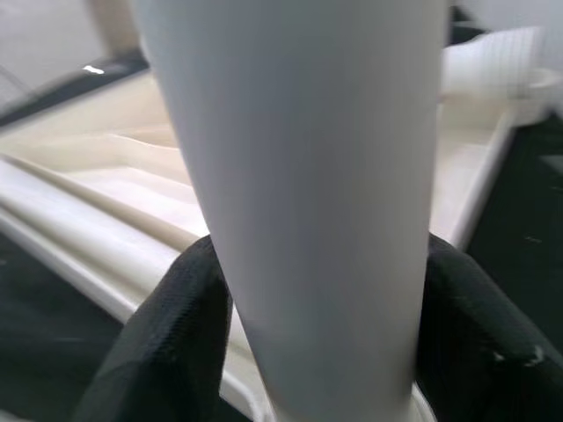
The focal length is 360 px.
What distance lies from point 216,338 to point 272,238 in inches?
1.13

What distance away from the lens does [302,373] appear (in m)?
0.067

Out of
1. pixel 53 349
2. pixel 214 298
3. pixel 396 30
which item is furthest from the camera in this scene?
pixel 53 349

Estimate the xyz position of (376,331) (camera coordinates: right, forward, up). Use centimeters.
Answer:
(1.6, 6.1, -2.1)

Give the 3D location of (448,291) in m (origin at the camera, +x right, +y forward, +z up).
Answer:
(0.029, 0.064, -0.015)

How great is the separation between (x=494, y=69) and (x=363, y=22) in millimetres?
247

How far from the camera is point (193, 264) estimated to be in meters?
0.071

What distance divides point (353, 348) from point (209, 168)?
0.128 ft

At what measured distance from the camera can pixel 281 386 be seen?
72 millimetres

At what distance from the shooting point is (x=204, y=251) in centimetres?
7.3

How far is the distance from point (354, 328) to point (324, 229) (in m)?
0.019

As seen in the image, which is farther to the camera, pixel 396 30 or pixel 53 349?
pixel 53 349

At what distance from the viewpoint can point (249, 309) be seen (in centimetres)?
6.4

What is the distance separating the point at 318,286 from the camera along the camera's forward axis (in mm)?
57

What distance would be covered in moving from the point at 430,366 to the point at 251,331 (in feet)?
0.116

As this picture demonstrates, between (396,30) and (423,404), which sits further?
(423,404)

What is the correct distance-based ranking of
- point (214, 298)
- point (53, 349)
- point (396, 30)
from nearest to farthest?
1. point (396, 30)
2. point (214, 298)
3. point (53, 349)

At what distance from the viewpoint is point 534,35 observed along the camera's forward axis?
228 mm

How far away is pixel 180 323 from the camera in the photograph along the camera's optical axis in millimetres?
61

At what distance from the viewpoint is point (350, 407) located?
0.226 ft

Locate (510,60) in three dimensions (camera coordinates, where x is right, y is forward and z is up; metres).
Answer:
(0.147, 0.232, 0.096)
